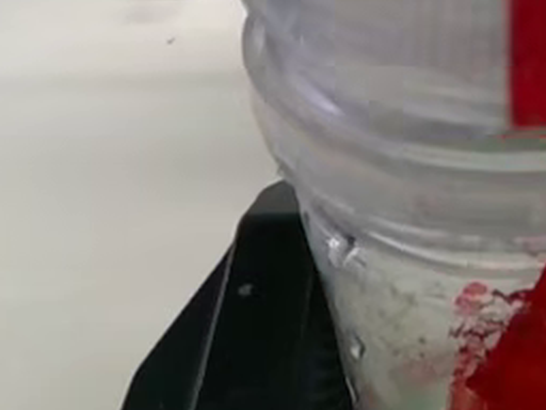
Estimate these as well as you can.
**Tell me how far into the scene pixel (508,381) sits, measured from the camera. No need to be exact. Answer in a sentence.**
It's 0.06 m away.

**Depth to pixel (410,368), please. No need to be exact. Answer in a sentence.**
It's 0.06 m away.

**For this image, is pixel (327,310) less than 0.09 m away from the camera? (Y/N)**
Y

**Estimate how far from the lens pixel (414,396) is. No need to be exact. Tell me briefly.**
0.07 m.

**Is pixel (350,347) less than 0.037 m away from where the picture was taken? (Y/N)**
N

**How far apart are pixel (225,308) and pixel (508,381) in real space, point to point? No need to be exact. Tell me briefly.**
approx 0.02 m

